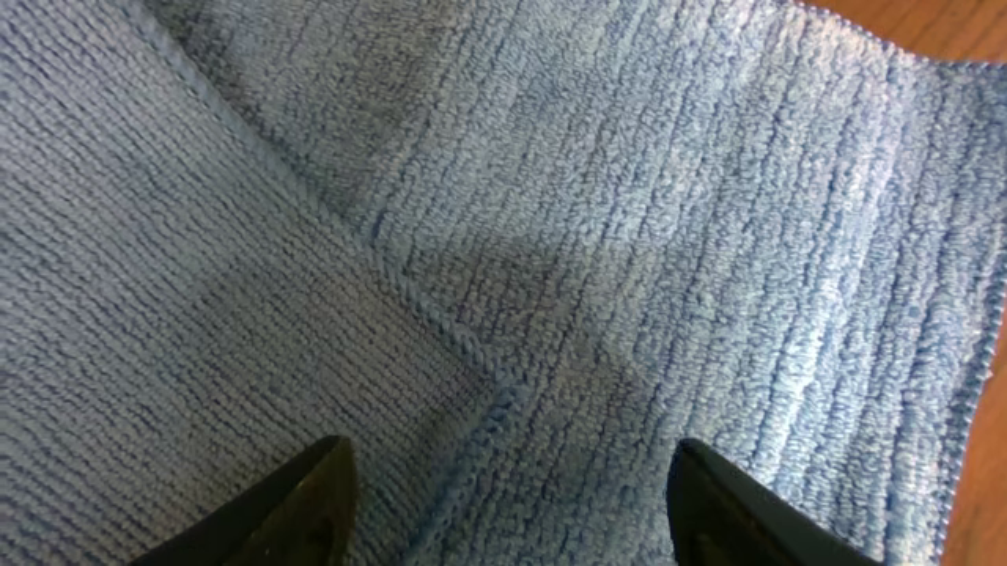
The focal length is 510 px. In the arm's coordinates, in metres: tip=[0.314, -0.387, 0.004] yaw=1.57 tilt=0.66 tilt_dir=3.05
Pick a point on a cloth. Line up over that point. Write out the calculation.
Cloth: pixel (520, 238)
Going straight down, the gripper lands at: (499, 457)
Gap right in the image ≈ 0.004 m
Gap up in the image ≈ 0.046 m
Image right, in the arm's axes = (cos(yaw), sin(yaw)) = (cos(1.57), sin(1.57)) = (0.001, 1.000)
Image up, in the arm's axes = (-sin(yaw), cos(yaw)) = (-1.000, 0.001)
Move = gap right × image right + gap up × image up = 0.004 × (0.001, 1.000) + 0.046 × (-1.000, 0.001) = (-0.046, 0.004) m
New position = tip + move = (0.314, -0.387) + (-0.046, 0.004) = (0.268, -0.383) m
Distance to move = √((-0.046)² + 0.004²) = 0.046 m
Lined up before the move (within 0.02 m)? 0.046 ≥ 0.02, so no
